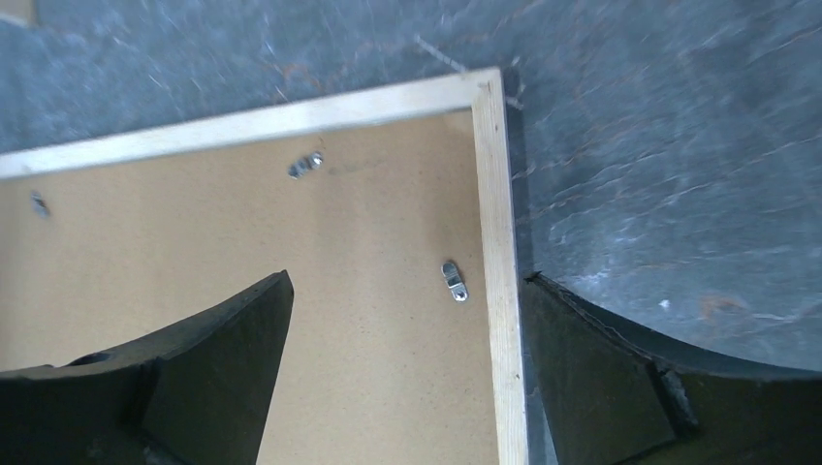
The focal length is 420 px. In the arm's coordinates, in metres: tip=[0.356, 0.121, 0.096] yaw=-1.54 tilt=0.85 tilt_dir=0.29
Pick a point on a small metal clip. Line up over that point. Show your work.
Small metal clip: at (455, 283)
Where the gripper would land: (448, 253)
Error right in the image ≈ 0.003 m
Error up in the image ≈ -0.017 m
Image right, in the arm's axes = (cos(yaw), sin(yaw)) = (cos(-1.54), sin(-1.54)) = (0.031, -1.000)
Image up, in the arm's axes = (-sin(yaw), cos(yaw)) = (1.000, 0.031)
Move = error right * image right + error up * image up = 0.003 * (0.031, -1.000) + (-0.017) * (1.000, 0.031) = (-0.017, -0.004) m
Target = tip + move = (0.356, 0.121) + (-0.017, -0.004) = (0.339, 0.117) m
Length of the move = sqrt((-0.017)^2 + (-0.004)^2) = 0.017 m
Lined up before the move (within 0.02 m)? 0.017 < 0.02, so yes
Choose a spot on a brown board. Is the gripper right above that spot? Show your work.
Brown board: at (167, 230)
Where the gripper would land: (448, 253)
Error right in the image ≈ -0.196 m
Error up in the image ≈ 0.008 m
Image right, in the arm's axes = (cos(yaw), sin(yaw)) = (cos(-1.54), sin(-1.54)) = (0.031, -1.000)
Image up, in the arm's axes = (-sin(yaw), cos(yaw)) = (1.000, 0.031)
Move = error right * image right + error up * image up = -0.196 * (0.031, -1.000) + 0.008 * (1.000, 0.031) = (0.002, 0.196) m
Target = tip + move = (0.356, 0.121) + (0.002, 0.196) = (0.358, 0.317) m
Length of the move = sqrt(0.002^2 + 0.196^2) = 0.196 m
Lined up (within 0.02 m)? 0.196 >= 0.02, so no
